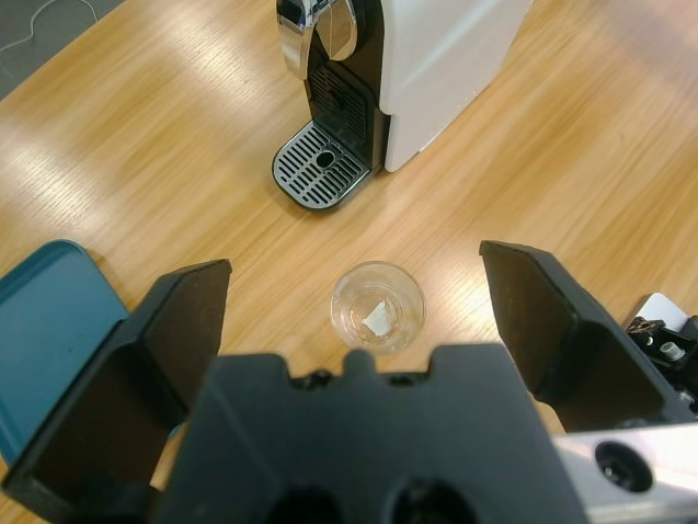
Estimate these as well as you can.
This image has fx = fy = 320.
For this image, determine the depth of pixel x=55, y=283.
336 mm.
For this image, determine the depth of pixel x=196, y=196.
359 mm.
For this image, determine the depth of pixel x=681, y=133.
360 mm.
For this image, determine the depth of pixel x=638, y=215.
337 mm.
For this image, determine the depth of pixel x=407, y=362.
308 mm.
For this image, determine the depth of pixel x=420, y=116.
295 mm.
